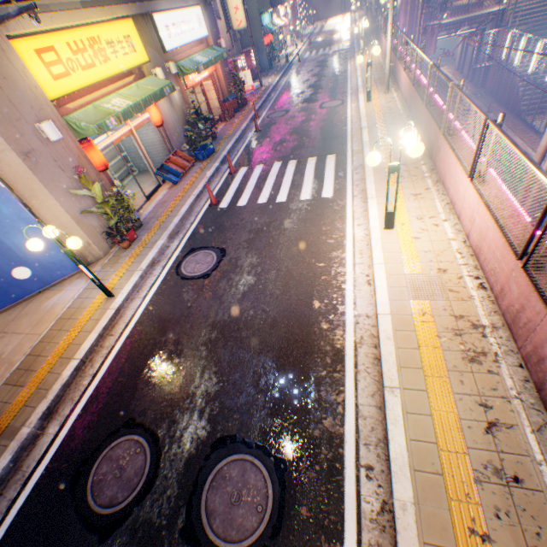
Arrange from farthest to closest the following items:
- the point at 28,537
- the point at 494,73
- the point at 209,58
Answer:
the point at 494,73
the point at 209,58
the point at 28,537

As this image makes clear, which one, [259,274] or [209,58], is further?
[209,58]

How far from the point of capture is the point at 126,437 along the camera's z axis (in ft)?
15.8

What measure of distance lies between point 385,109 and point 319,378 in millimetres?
12991

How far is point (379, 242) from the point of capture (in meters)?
6.55

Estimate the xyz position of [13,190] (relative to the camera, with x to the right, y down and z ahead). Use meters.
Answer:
(-6.37, -2.04, 6.70)

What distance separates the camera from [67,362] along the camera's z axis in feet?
19.8

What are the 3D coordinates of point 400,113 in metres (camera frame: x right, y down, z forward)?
(5.55, -7.00, 11.95)

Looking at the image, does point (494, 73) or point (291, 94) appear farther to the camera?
point (494, 73)

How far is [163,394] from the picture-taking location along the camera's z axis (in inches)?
206

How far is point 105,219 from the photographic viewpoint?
8875mm

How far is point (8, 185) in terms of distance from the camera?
6617mm

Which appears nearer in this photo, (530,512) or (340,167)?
(530,512)

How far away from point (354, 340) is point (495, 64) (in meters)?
33.7

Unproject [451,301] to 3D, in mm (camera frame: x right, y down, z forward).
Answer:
(3286, 512, 5043)

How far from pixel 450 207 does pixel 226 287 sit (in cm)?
595

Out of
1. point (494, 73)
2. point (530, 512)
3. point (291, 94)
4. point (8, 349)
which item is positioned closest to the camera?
point (530, 512)

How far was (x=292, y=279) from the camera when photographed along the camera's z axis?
21.7 feet

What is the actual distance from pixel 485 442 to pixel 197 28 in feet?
66.3

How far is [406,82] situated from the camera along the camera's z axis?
12.1 metres

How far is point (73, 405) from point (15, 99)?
7241 mm

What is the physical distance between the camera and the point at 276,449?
417 centimetres

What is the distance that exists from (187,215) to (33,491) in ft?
26.1
